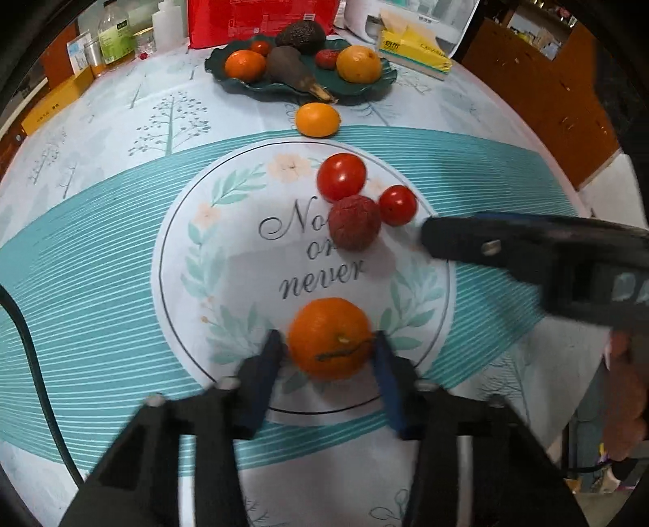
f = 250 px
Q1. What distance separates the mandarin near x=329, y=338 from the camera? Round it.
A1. 4 inches

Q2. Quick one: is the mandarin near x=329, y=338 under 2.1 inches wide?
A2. yep

